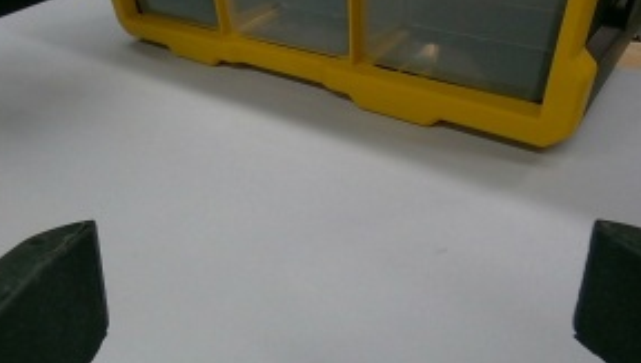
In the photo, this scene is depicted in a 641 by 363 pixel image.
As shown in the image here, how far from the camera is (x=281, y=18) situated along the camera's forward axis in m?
0.35

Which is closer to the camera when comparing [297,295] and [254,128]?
[297,295]

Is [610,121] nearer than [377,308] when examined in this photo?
No

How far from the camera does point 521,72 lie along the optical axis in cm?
26.2

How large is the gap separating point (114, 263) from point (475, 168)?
191 mm

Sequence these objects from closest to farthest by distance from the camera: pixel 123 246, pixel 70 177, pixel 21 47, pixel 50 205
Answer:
pixel 123 246 → pixel 50 205 → pixel 70 177 → pixel 21 47

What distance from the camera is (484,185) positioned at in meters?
0.25

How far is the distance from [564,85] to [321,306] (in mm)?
156

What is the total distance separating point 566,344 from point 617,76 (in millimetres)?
225

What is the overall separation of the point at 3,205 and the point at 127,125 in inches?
3.75

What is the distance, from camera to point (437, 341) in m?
0.18

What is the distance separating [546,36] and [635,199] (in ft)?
0.29

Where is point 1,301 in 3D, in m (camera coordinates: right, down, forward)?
(-0.042, 0.016, 0.061)

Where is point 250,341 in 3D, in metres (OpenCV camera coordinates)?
(-0.028, 0.063, 0.187)

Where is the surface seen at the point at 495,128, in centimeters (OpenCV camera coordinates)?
(9.4, -2.9, 26.9)

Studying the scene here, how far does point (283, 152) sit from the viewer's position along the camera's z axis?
0.29m

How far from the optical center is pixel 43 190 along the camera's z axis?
280 mm

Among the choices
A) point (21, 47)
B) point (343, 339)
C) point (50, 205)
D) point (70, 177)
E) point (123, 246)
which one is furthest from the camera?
point (21, 47)

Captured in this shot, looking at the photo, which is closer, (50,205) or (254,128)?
(50,205)

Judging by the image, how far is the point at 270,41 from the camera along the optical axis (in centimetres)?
36.1

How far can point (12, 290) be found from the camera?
0.06 metres

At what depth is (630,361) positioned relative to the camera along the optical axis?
8.2cm
